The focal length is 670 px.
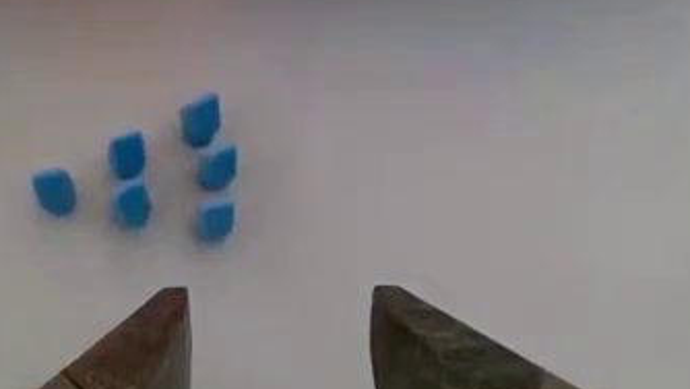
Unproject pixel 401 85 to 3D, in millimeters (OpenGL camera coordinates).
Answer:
(17, 35, -224)

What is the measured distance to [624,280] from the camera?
0.740 feet

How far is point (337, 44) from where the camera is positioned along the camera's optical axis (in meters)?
0.222

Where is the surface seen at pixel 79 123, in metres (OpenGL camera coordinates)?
(-0.079, 0.022, -0.192)

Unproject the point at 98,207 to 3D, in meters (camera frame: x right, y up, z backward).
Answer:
(-0.072, -0.004, -0.187)

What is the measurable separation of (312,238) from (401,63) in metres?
0.067

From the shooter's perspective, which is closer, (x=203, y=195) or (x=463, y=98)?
(x=203, y=195)

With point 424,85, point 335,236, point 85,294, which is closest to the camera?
point 85,294

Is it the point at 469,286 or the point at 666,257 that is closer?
the point at 469,286

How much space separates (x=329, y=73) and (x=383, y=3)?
1.29 inches

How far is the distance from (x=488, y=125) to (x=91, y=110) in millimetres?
126

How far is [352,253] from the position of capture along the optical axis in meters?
0.204

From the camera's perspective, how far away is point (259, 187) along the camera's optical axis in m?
0.202

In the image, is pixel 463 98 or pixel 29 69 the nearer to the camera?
pixel 29 69

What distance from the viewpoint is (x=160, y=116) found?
7.86 inches

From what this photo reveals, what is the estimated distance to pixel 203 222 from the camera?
0.600ft

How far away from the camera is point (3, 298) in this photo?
173mm

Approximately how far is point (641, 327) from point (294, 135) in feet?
0.397

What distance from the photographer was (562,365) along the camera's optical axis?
21.2 centimetres

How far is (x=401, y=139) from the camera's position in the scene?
0.219 metres

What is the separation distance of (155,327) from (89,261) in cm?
10.9

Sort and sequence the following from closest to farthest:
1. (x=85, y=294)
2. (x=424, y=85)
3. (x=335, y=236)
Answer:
(x=85, y=294)
(x=335, y=236)
(x=424, y=85)

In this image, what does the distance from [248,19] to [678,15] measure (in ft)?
0.499
